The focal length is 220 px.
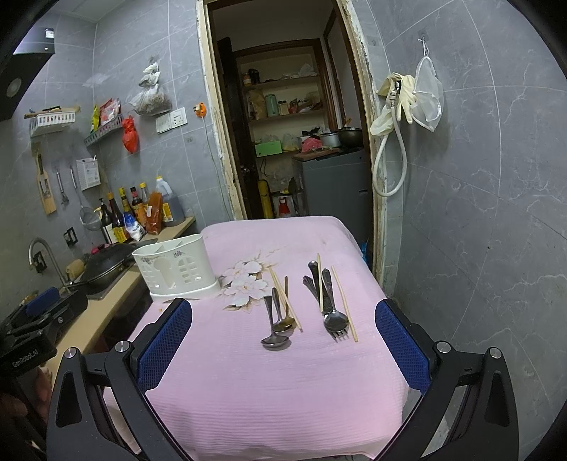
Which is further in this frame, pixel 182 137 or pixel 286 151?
pixel 286 151

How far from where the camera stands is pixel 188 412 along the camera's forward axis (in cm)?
20.1

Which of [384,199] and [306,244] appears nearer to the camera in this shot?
[306,244]

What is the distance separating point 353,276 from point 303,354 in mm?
193

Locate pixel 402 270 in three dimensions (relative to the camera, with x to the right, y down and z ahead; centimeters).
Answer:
(69.0, 18.9, 110.0)

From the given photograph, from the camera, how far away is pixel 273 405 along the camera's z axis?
0.21 m

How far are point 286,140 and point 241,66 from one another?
39.49 inches

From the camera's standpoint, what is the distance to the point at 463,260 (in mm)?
547

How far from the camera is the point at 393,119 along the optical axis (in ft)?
2.27

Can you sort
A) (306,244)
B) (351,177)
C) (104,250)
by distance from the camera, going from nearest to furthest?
(306,244)
(104,250)
(351,177)

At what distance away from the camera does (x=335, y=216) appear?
56.85 inches

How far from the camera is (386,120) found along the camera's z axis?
0.74 meters

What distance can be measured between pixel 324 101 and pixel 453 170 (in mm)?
1765

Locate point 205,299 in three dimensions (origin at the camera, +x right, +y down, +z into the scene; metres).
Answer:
(-0.165, 0.136, 0.440)

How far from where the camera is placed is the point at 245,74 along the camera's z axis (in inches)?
69.55

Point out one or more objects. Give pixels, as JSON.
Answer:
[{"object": "tiled wall", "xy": [478, 213]}]

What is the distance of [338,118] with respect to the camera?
1.87 m

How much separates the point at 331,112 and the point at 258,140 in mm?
805
